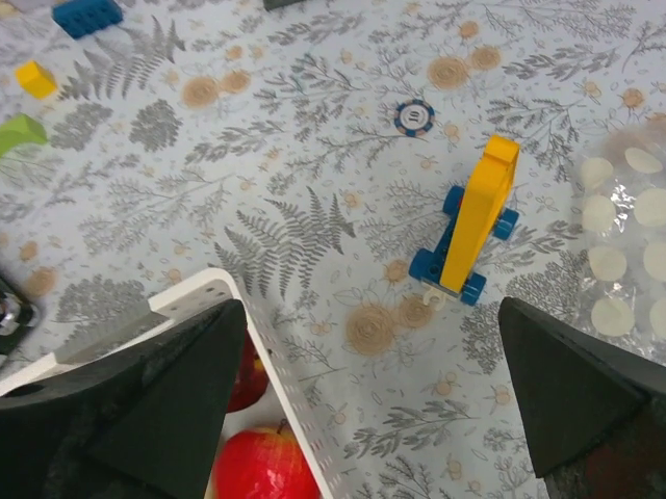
(1) Give an estimate of the distance between the spot at pixel [289, 187] and the spot at pixel [534, 401]. I need it in meters. Format: JSON
Solution: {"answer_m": 0.357}
(2) If you measured straight from the spot at pixel [177, 156] to the spot at pixel [356, 440] with a ruler, what would you get, in meters? Format: JSON
Solution: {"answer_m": 0.330}
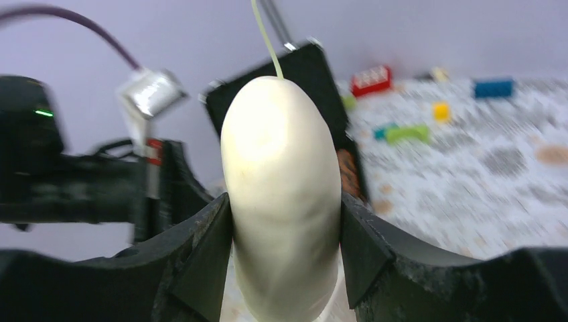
(3) Give an estimate of the distance between the spot at pixel [550, 155] and the spot at pixel [306, 60]. I need it in meters. Format: JSON
Solution: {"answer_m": 0.435}
(4) If you measured straight from the spot at pixel [463, 251] to the spot at pixel [485, 77] with a ruler, what would you get, in meters? Format: JSON
Solution: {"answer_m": 0.415}
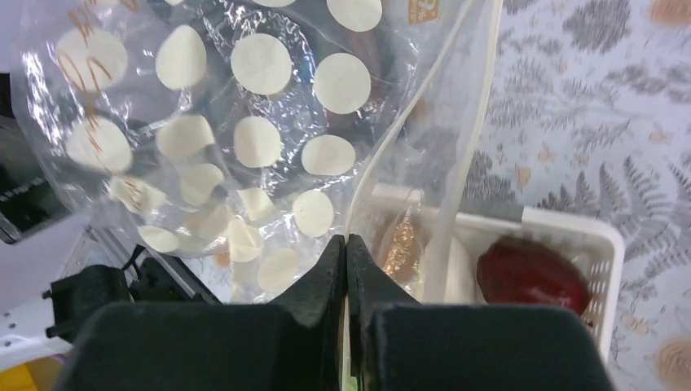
(5) Give an estimate of the distance between the spot at pixel [30, 306] and the spot at pixel [672, 35]. I need it in meters. Format: JSON
Solution: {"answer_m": 0.708}
(6) If you measured straight from the spot at pixel [24, 288] to the spot at pixel [512, 293] with a ruler, what would you get, in meters? Format: JSON
Solution: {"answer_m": 0.834}
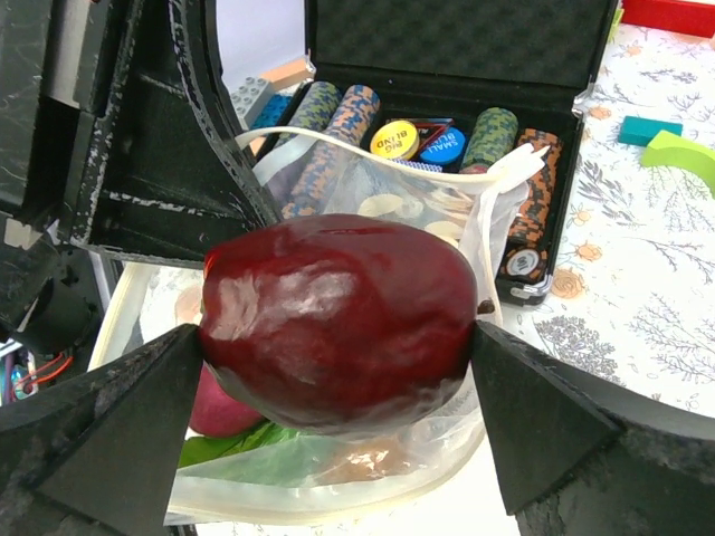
(7) Give an estimate of the distance between the spot at pixel [280, 104] and the spot at pixel [106, 46]. I need it in meters. Format: JSON
Solution: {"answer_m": 0.442}
(8) If you measured straight from the spot at pixel [286, 307] to the spot at pixel [350, 135] with a ruler, what would you get, in meters? Format: JSON
Solution: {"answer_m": 0.382}
